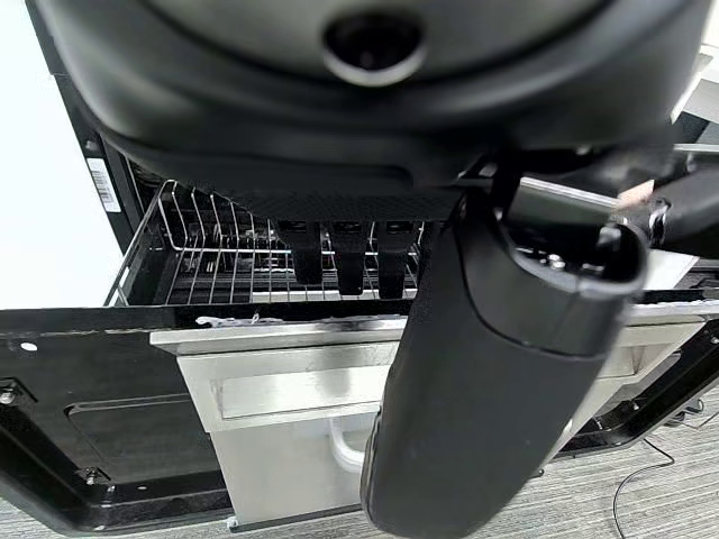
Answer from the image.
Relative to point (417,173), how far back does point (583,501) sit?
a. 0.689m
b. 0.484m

a. 0.689m

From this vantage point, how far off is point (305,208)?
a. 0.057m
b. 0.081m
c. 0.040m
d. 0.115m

b. 0.081m

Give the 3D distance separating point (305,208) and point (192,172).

0.024m

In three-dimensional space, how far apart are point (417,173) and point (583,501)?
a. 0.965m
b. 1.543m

a. 0.965m

